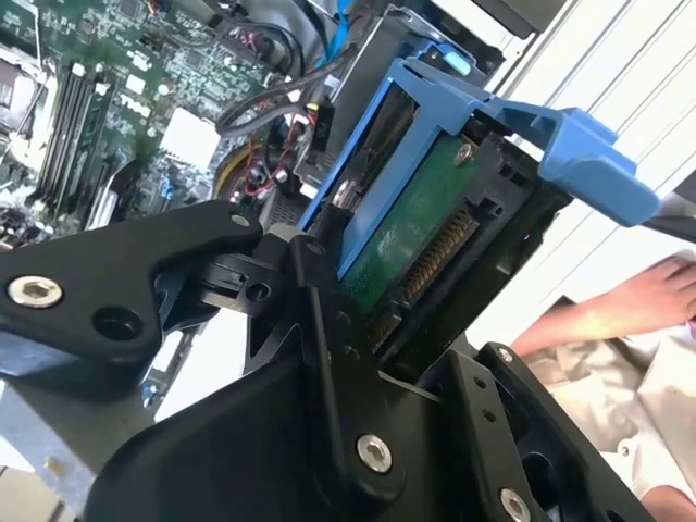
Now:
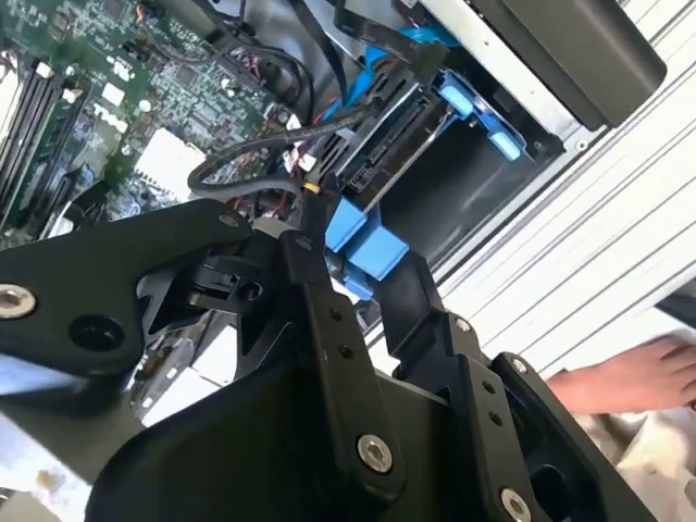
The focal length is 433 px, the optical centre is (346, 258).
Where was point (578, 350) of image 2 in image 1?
[575, 275]
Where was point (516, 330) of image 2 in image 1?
hidden
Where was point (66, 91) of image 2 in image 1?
[98, 85]
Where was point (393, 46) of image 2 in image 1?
out of view
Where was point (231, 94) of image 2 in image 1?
[233, 69]
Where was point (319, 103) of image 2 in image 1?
[308, 65]
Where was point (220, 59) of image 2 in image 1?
[221, 40]
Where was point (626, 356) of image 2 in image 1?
[633, 281]
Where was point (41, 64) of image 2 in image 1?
[76, 65]
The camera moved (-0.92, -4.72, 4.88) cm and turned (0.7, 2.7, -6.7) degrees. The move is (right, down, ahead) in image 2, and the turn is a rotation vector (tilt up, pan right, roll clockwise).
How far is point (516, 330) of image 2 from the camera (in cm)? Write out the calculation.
In image 1: hidden, so can't triangulate
Depth by eye: about 43.7 cm
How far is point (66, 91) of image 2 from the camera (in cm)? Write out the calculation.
In image 1: (98, 85)
Lens distortion: small
Without the rotation = (98, 85) rotated by (-0.7, -2.7, 6.7) degrees = (94, 57)
Parallax in y = 57 - 91 = -34 px
Pixels from centre = 57 - 258 = -201 px
Depth = (focal length * move down - pixels from centre * move ahead) / parallax = (433 * (-4.72) - (-201) * 4.88) / (-34) = (-2043.76 - (-980.88)) / (-34) = -1062.88 / (-34) = 31.3 cm
